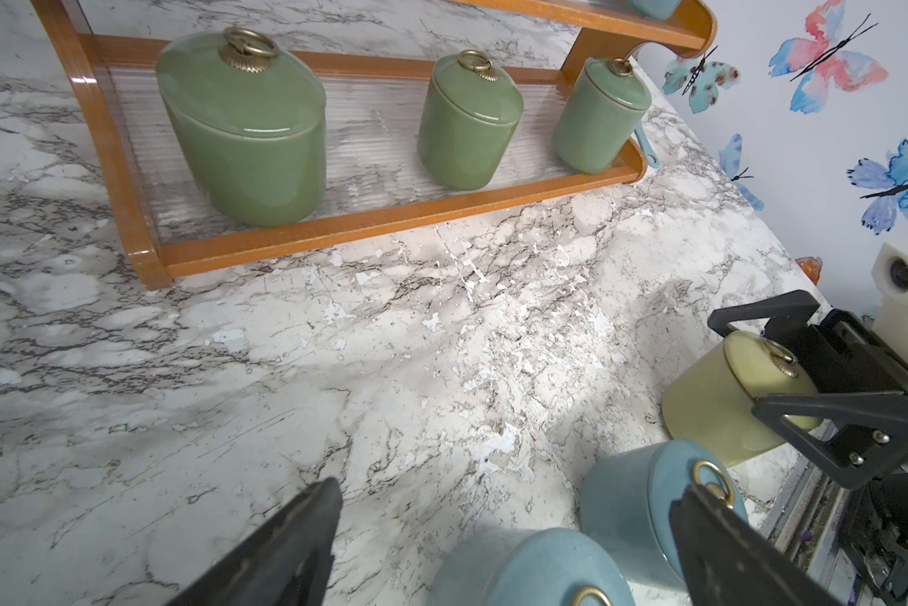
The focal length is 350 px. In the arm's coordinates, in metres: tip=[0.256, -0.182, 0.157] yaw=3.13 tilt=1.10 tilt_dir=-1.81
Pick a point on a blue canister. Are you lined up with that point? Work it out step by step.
Blue canister: at (521, 567)
Where the gripper would land if lowered vertically: (404, 523)
Gap right in the picture ≈ 0.033 m
Gap up in the picture ≈ -0.018 m
Picture right, in the arm's axes = (cos(yaw), sin(yaw)) = (cos(3.13), sin(3.13)) = (-1.000, 0.012)
Picture up, in the arm's axes = (-sin(yaw), cos(yaw)) = (-0.012, -1.000)
Move = gap right × picture right + gap up × picture up = 0.033 × (-1.000, 0.012) + (-0.018) × (-0.012, -1.000) = (-0.033, 0.018) m
Target = tip + move = (0.256, -0.182) + (-0.033, 0.018) = (0.223, -0.164) m
Distance to move = √((-0.033)² + 0.018²) = 0.038 m
Lined up (within 0.02 m)? 0.038 ≥ 0.02, so no
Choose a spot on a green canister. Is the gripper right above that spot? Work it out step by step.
Green canister: at (608, 104)
Where the gripper would land if lowered vertically: (404, 523)
Gap right in the picture ≈ 0.130 m
Gap up in the picture ≈ 0.327 m
Picture right, in the arm's axes = (cos(yaw), sin(yaw)) = (cos(3.13), sin(3.13)) = (-1.000, 0.012)
Picture up, in the arm's axes = (-sin(yaw), cos(yaw)) = (-0.012, -1.000)
Move = gap right × picture right + gap up × picture up = 0.130 × (-1.000, 0.012) + 0.327 × (-0.012, -1.000) = (-0.134, -0.325) m
Target = tip + move = (0.256, -0.182) + (-0.134, -0.325) = (0.122, -0.507) m
Distance to move = √((-0.134)² + (-0.325)²) = 0.352 m
Lined up (within 0.02 m)? 0.352 ≥ 0.02, so no
